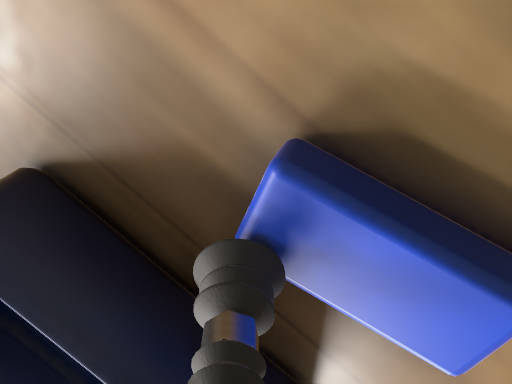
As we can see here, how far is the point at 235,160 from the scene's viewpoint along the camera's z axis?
0.417 ft

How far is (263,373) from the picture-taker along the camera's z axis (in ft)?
0.312

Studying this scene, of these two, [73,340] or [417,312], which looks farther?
[73,340]

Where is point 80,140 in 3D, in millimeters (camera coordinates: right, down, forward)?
(-58, -17, 146)

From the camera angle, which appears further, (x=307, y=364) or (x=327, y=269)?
(x=307, y=364)

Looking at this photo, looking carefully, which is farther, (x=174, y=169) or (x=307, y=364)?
(x=307, y=364)

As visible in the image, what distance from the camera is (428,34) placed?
9.2 centimetres

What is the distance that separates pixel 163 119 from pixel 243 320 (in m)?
0.063

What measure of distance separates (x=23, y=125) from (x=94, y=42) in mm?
49

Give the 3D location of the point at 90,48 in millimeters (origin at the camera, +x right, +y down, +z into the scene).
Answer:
(-47, -41, 126)

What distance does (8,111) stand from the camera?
0.152 m

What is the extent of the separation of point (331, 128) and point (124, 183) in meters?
0.075

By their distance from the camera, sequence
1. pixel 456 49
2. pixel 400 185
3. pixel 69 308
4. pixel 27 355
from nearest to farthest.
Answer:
pixel 456 49
pixel 400 185
pixel 69 308
pixel 27 355

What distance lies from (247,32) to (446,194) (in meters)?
0.062

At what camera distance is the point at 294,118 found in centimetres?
11.3

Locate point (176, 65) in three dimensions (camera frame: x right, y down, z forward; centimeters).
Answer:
(-2.1, -3.4, 11.8)

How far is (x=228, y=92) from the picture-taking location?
117 mm

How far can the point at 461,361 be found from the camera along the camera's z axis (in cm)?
11.0

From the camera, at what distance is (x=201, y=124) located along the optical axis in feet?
0.410

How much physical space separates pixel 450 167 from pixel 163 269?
4.18 inches

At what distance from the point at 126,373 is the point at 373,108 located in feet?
0.338

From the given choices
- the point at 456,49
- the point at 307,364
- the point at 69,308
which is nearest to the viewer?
the point at 456,49

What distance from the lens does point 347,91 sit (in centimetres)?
10.5
